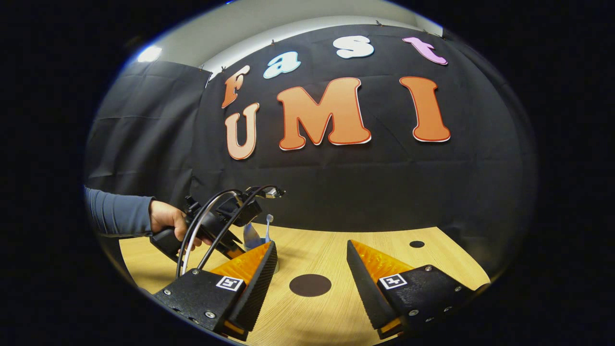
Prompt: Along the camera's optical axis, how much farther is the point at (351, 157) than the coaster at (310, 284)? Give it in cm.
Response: 24.5 cm

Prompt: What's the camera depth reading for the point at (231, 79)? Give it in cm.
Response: 74.7 cm

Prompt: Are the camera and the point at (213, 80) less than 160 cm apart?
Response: yes

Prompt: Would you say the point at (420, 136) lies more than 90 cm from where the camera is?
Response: no

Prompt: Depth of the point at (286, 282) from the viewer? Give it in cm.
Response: 28.5 cm

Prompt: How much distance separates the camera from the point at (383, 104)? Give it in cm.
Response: 44.2 cm

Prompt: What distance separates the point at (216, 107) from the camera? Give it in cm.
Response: 78.2 cm

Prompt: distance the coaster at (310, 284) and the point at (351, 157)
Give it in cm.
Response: 46.1 cm

